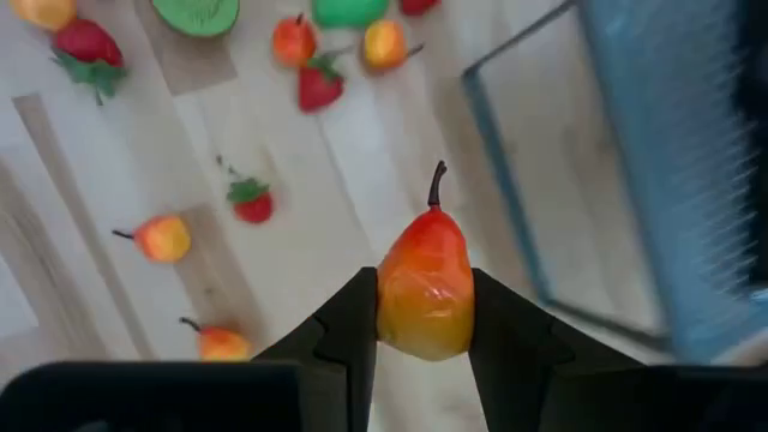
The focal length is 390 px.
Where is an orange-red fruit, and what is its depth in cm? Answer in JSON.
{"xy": [425, 317], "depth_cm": 8.9}
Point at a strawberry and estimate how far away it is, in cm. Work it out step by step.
Location: (89, 55)
Opposite edges: (71, 78), (110, 38)
Span in pixels = sqrt((110 - 71)^2 + (78 - 38)^2) = 56 px
Physical span ≈ 3.4 cm
Distance = focal length * physical span / span in pixels = 390 * 3.4 / 56 = 23.7 cm
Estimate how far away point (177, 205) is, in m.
0.269
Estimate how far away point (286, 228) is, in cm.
28.9
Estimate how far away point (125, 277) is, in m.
0.264
